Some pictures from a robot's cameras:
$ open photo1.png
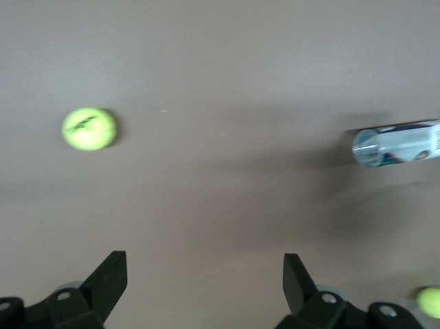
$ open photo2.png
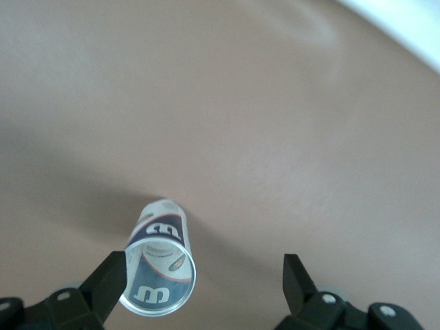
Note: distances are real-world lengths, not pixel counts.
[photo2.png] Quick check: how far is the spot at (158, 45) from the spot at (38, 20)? ~0.176 meters
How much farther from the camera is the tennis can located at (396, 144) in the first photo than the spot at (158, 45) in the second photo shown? 0.071 meters
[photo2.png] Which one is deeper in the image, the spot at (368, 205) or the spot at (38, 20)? the spot at (368, 205)
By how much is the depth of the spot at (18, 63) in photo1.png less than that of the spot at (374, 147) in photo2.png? 0.100 meters
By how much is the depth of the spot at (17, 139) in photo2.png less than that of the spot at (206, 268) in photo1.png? 0.164 meters
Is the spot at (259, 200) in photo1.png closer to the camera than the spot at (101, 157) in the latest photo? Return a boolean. false
